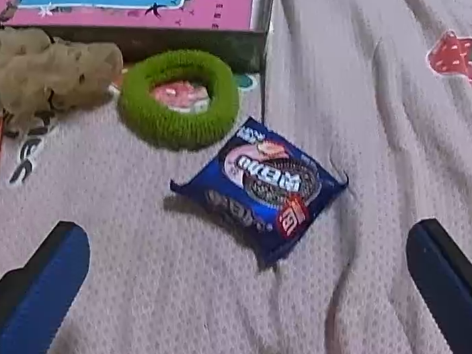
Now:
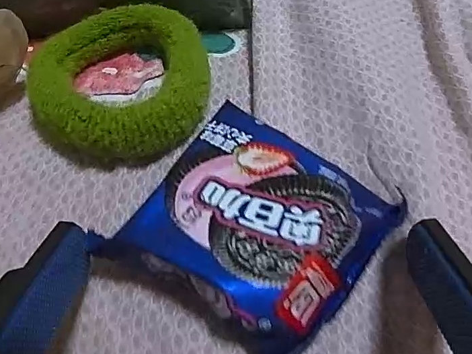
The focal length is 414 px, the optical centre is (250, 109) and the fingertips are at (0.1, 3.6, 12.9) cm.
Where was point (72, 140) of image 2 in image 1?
[156, 130]
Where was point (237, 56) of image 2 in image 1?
[254, 91]
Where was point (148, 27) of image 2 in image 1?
[200, 67]
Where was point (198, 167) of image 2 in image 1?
[235, 149]
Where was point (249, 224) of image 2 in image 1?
[263, 179]
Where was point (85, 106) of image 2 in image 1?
[167, 112]
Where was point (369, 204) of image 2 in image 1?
[327, 178]
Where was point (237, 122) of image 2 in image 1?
[257, 128]
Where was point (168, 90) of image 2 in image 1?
[215, 108]
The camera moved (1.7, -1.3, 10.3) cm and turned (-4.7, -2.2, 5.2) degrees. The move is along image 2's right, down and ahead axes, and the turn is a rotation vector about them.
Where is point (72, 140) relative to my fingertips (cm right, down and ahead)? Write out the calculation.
Same point in image 1: (156, 130)
Lens distortion: too large to triangulate
Depth ≈ 13.4 cm
Right of the camera ≈ -6.2 cm
Down from the camera ≈ 1.1 cm
Offset = (right, down, depth) − fingertips = (-6.2, 1.1, 13.4) − (0.1, 3.6, 12.9) = (-6.3, -2.5, 0.5) cm
Is that point where the fingertips would close? no
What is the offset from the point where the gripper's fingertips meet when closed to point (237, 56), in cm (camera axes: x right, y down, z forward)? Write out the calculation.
Same point in image 1: (254, 91)
Lens distortion: small
Without the rotation = (254, 91) rotated by (4.7, 2.2, -5.2) degrees = (267, 56)
Parallax in x = 267 − 237 = 30 px
Pixels from centre = 267 − 250 = 17 px
Depth = (focal length × move right − pixels from centre × move ahead) ÷ parallax = (414 × 1.7 − 17 × 10.3) ÷ 30 = (703.8 − 175.1) ÷ 30 = 528.7 ÷ 30 = 17.6 cm
Right of the camera = (x − centre x) × depth ÷ focal length = (237 − 250) × 17.6 ÷ 414 = -0.6 cm
Down from the camera = (y − centre y) × depth ÷ focal length = (56 − 109) × 17.6 ÷ 414 = -2.3 cm
Offset = (right, down, depth) − fingertips = (-0.6, -2.3, 17.6) − (0.1, 3.6, 12.9) = (-0.7, -5.9, 4.7) cm
Is that point where the fingertips would close? no
